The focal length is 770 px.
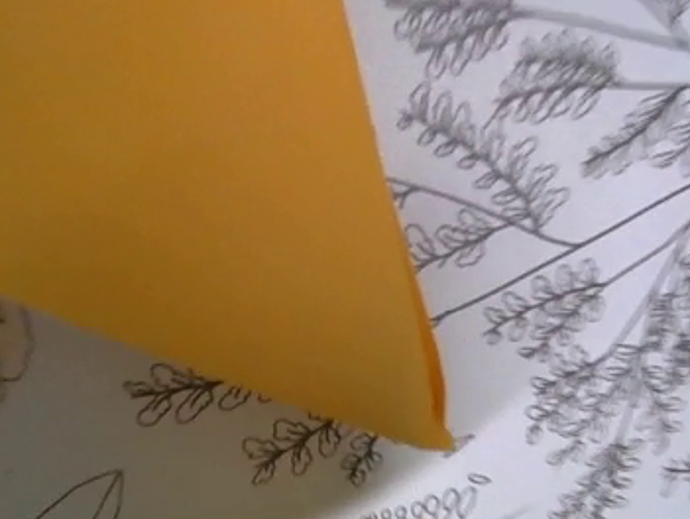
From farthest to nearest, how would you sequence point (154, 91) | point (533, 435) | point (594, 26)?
point (533, 435)
point (594, 26)
point (154, 91)

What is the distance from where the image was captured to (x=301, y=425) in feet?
0.314

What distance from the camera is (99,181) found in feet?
0.230

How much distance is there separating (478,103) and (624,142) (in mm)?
23

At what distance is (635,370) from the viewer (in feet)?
0.375

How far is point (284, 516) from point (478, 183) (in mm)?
49

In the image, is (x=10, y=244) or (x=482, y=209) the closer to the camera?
(x=10, y=244)

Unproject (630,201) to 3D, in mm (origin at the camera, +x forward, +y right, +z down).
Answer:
(101, 39, -8)

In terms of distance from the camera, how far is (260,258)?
77 mm

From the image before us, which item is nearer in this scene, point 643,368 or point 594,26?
point 594,26

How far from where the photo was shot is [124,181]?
7.1 cm

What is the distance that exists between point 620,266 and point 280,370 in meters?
0.051

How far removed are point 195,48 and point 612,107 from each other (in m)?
0.053

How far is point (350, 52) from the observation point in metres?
0.075

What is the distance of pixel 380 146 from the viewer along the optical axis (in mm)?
86

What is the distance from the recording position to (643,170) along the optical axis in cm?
10.0

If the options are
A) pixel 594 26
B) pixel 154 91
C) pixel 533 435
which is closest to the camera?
pixel 154 91

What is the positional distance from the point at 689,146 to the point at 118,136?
0.074 m

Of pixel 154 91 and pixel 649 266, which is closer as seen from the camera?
pixel 154 91

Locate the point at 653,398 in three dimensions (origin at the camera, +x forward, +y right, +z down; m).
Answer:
(0.118, 0.050, 0.022)

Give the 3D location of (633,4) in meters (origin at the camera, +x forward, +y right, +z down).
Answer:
(0.090, 0.035, -0.031)

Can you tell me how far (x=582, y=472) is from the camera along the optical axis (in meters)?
0.118

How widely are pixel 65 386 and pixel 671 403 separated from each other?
91mm
